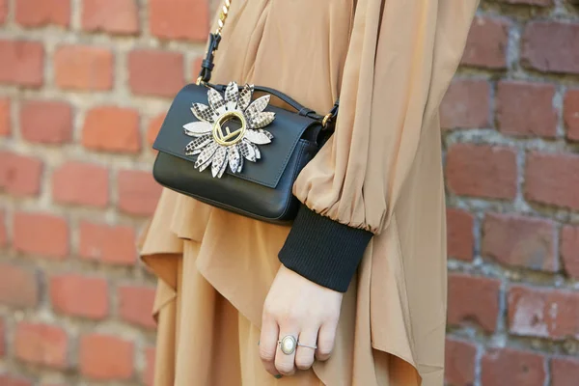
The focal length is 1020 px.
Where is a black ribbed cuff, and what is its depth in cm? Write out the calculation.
Position in the image: (323, 249)
Endpoints: (289, 234), (358, 263)
Apparent size = √((358 − 289)² + (263 − 234)²) = 75 px
True size ≈ 9.1 cm
Distance from the camera = focal length × true size ÷ apparent size = 1020 × 9.1 ÷ 75 = 123.8 cm
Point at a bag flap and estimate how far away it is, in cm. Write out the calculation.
Position in the image: (268, 151)
Endpoints: (164, 123), (293, 150)
Apparent size = √((293 − 164)² + (150 − 123)²) = 132 px
True size ≈ 16.2 cm
Distance from the camera = focal length × true size ÷ apparent size = 1020 × 16.2 ÷ 132 = 125.2 cm
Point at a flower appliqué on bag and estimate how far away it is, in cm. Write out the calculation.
Position in the image: (229, 129)
Endpoints: (196, 168), (266, 95)
Apparent size = √((266 − 196)² + (168 − 95)²) = 101 px
True size ≈ 12.6 cm
Distance from the camera = focal length × true size ÷ apparent size = 1020 × 12.6 ÷ 101 = 127.2 cm
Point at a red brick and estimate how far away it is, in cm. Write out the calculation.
Position in the image: (520, 241)
Endpoints: (482, 230), (556, 253)
Apparent size = √((556 − 482)² + (253 − 230)²) = 77 px
True size ≈ 12.6 cm
Distance from the camera = focal length × true size ÷ apparent size = 1020 × 12.6 ÷ 77 = 166.9 cm
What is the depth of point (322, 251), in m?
1.219
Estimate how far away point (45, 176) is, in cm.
195.1
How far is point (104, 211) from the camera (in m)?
1.926
